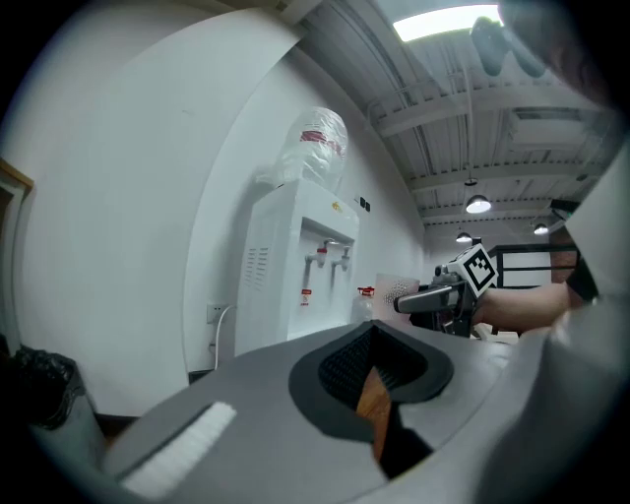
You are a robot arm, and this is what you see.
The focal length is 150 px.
From the viewpoint of this photo, the cup @ x=397, y=292 is 0.2 metres away.
Between the spot at x=300, y=148 and the spot at x=294, y=240, the greater distance from the camera belongs to the spot at x=300, y=148.
The spot at x=392, y=171 sits 2.3 metres from the camera.
The distance from the camera to the spot at x=444, y=261 is 4.4 metres.
